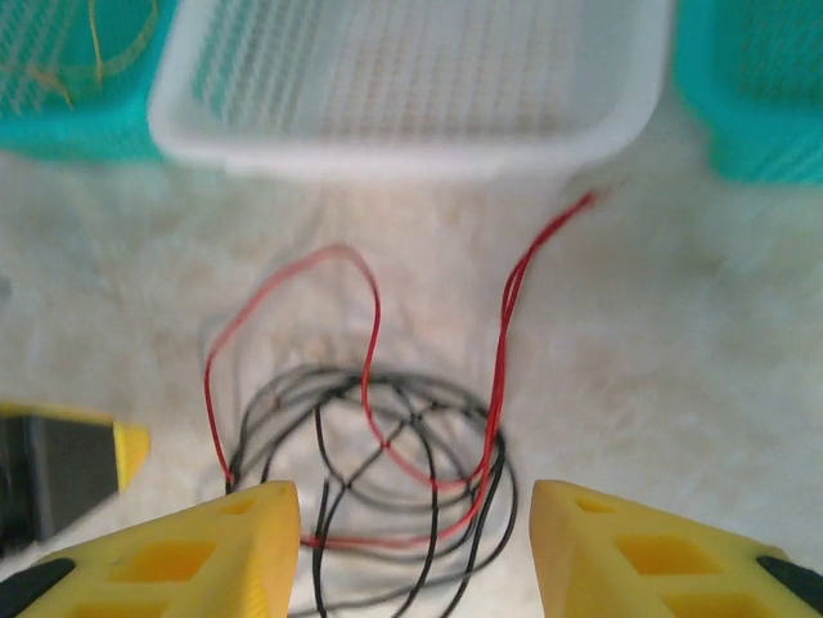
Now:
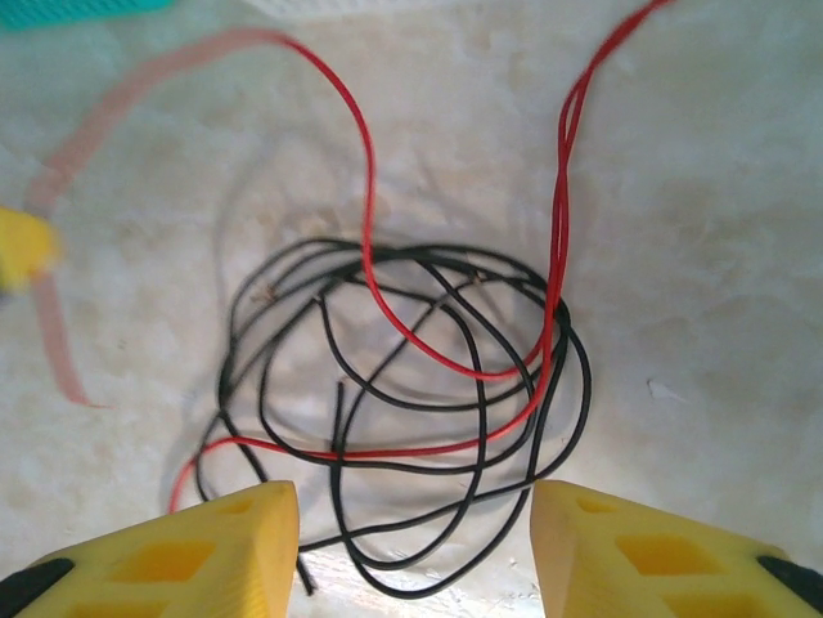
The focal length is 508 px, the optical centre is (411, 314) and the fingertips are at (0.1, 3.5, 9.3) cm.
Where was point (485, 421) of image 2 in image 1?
[436, 522]
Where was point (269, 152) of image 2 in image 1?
[283, 286]
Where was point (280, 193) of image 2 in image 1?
[290, 321]
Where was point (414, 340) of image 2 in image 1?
[387, 449]
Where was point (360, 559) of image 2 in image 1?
out of view
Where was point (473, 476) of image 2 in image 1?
[424, 566]
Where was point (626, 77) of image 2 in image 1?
[556, 259]
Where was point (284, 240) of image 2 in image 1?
[290, 360]
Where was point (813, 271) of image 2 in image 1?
[684, 423]
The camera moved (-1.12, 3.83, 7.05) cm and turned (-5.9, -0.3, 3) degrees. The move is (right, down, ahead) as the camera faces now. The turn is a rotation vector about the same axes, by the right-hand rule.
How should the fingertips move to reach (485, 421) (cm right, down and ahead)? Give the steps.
Match in image 1: (436, 522)
Lens distortion: small
Without the rotation = (436, 522) rotated by (5.9, 0.3, -3) degrees = (447, 462)
Parallax in y = 462 − 421 = 41 px
Pixels from centre = 462 − 314 = 148 px
Depth = (focal length × move down − pixels from centre × move ahead) ÷ parallax = (508 × 3.83 − 148 × 7.05) ÷ 41 = (1945.64 − 1043.4) ÷ 41 = 902.24 ÷ 41 = 22.0 cm
Right of the camera = (x − centre x) × depth ÷ focal length = (485 − 411) × 22.0 ÷ 508 = 3.2 cm
Down from the camera = (y − centre y) × depth ÷ focal length = (421 − 314) × 22.0 ÷ 508 = 4.6 cm
Offset = (right, down, depth) − fingertips = (3.2, 4.6, 22.0) − (0.1, 3.5, 9.3) = (3.1, 1.1, 12.7) cm
Is that point where the fingertips would close? no
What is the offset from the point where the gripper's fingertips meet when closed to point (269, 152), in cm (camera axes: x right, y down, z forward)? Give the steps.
Match in image 1: (283, 286)
Lens distortion: small
Without the rotation = (283, 286) rotated by (5.9, 0.3, -3) degrees = (282, 240)
Parallax in y = 240 − 152 = 88 px
Pixels from centre = 240 − 314 = -74 px
Depth = (focal length × move down − pixels from centre × move ahead) ÷ parallax = (508 × 3.83 − (-74) × 7.05) ÷ 88 = (1945.64 − (-521.7)) ÷ 88 = 2467.34 ÷ 88 = 28.0 cm
Right of the camera = (x − centre x) × depth ÷ focal length = (269 − 411) × 28.0 ÷ 508 = -7.8 cm
Down from the camera = (y − centre y) × depth ÷ focal length = (152 − 314) × 28.0 ÷ 508 = -8.9 cm
Offset = (right, down, depth) − fingertips = (-7.8, -8.9, 28.0) − (0.1, 3.5, 9.3) = (-7.9, -12.4, 18.7) cm
Is that point where the fingertips would close? no
